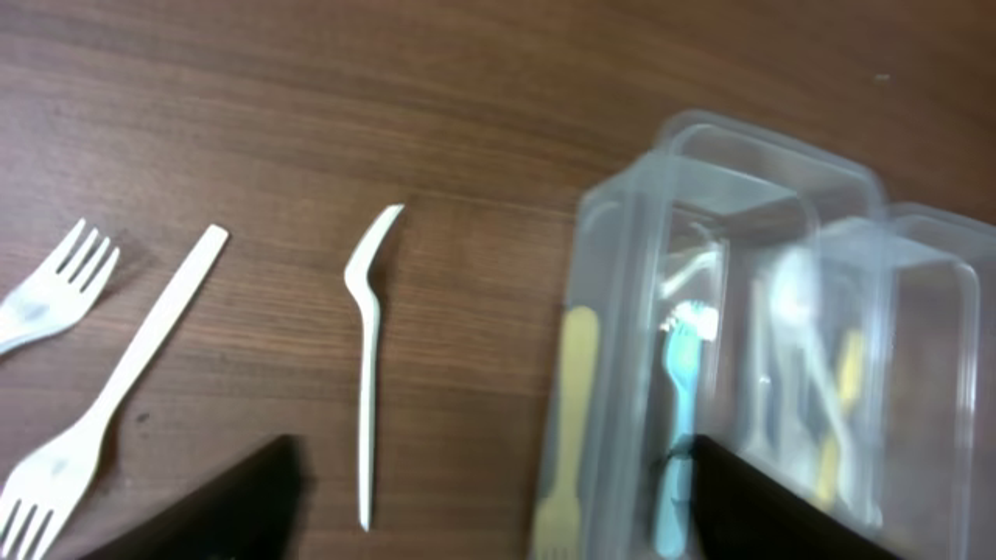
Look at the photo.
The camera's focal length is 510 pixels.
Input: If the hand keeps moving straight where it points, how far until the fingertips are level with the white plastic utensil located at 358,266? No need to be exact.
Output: 17 centimetres.
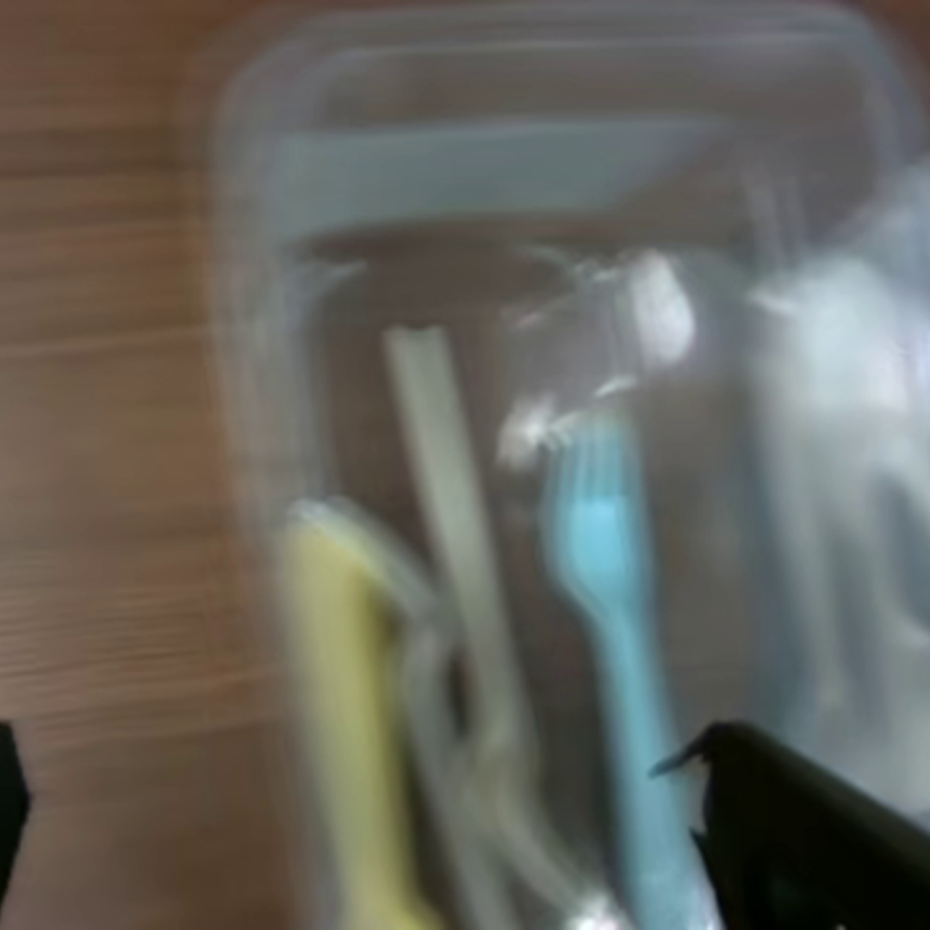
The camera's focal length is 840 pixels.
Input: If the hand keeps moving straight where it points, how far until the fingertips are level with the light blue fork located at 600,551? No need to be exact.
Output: 14 centimetres.
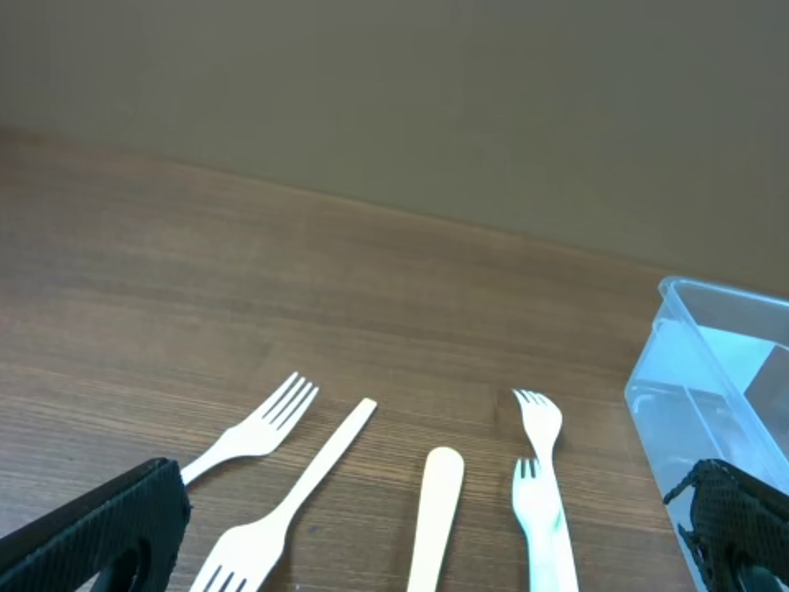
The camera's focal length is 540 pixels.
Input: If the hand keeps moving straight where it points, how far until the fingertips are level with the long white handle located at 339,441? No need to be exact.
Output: 17 centimetres.
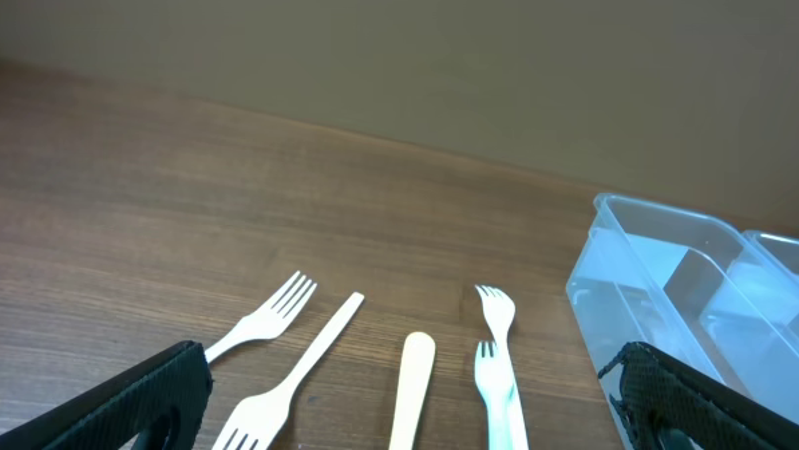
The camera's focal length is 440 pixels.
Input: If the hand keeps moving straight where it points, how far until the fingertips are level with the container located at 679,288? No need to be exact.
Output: 27 centimetres.
